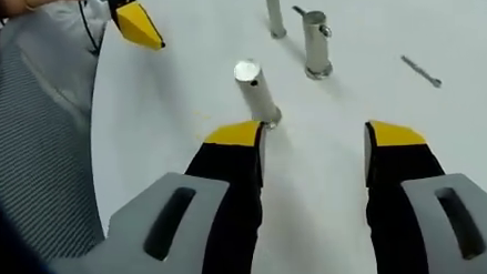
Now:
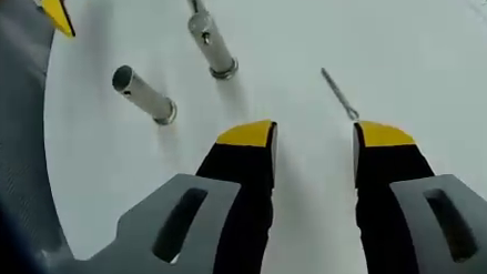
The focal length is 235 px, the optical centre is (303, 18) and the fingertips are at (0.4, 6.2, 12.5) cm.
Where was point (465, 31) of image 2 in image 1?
out of view
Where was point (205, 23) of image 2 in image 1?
[323, 18]
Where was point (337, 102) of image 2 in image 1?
[427, 83]
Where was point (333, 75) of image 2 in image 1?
[413, 61]
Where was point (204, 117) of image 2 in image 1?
[312, 113]
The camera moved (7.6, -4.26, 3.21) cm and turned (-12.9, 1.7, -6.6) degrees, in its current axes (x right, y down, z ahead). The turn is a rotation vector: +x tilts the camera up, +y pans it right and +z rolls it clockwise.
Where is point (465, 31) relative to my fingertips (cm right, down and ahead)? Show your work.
Same point in image 1: out of view, so can't triangulate
Depth ≈ 22.4 cm
Right of the camera ≈ 18.6 cm
Down from the camera ≈ 1.5 cm
Offset = (right, down, depth) − fingertips = (18.6, 1.5, 22.4) − (0.4, 6.2, 12.5) = (18.2, -4.7, 9.9) cm
Between the fingers? no
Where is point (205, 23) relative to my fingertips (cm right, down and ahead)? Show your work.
Same point in image 1: (323, 18)
Lens distortion: small
With the camera's turn undone = (323, 18) rotated by (12.9, -1.7, 6.6) degrees = (319, -34)
Parallax in x = 319 − 205 = 114 px
Pixels from centre = 319 − 303 = 16 px
Depth = (focal length × move right − pixels from centre × move ahead) / parallax = (235 × 7.6 − 16 × 3.21) / 114 = (1786 − 51.36) / 114 = 1734.64 / 114 = 15.2 cm
Right of the camera ≈ -6.8 cm
Down from the camera ≈ 0.4 cm
Offset = (right, down, depth) − fingertips = (-6.8, 0.4, 15.2) − (0.4, 6.2, 12.5) = (-7.2, -5.8, 2.7) cm
Between the fingers? no
